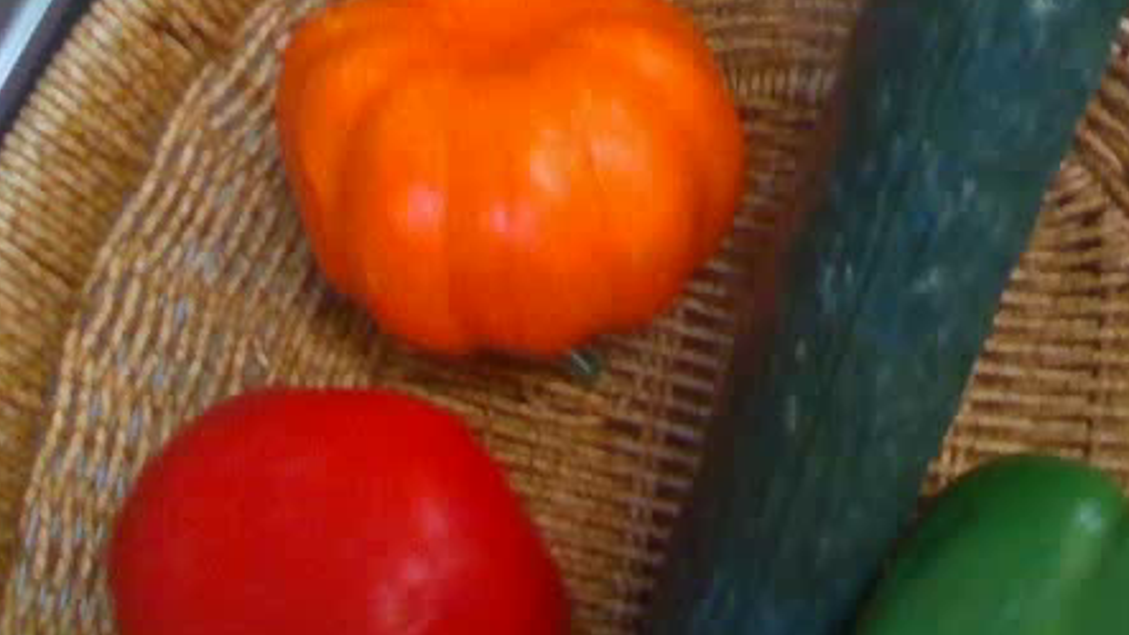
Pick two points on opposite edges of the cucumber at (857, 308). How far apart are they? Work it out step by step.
Physical span ~ 3.3 cm
Opposite edges: (787, 278), (977, 359)
Span in the image = sqrt((977 - 787)**2 + (359 - 278)**2) = 207 px
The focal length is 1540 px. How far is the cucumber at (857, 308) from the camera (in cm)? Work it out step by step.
Distance = focal length * physical span / span in the image = 1540 * 3.3 / 207 = 24.6 cm
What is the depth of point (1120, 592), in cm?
23.0
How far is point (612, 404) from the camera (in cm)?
30.8
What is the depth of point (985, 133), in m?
0.232
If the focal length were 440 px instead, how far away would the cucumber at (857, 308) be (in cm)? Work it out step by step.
Distance = focal length * physical span / span in the image = 440 * 3.3 / 207 = 7.0 cm
